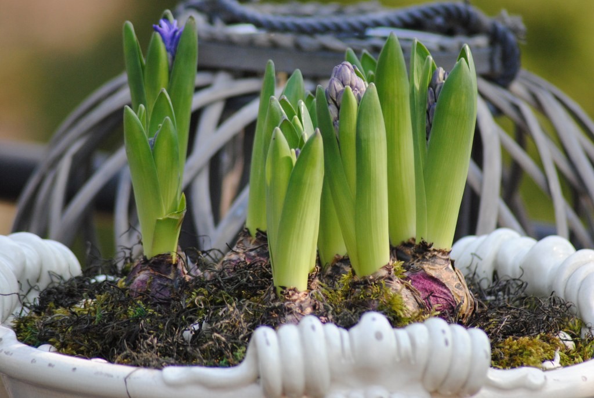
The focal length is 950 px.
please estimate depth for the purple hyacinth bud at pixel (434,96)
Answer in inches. 20.1
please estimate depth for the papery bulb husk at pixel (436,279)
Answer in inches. 19.8
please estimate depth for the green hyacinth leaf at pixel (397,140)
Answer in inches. 19.6
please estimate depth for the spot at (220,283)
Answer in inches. 20.8
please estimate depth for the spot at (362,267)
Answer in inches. 19.2
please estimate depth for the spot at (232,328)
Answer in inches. 18.9
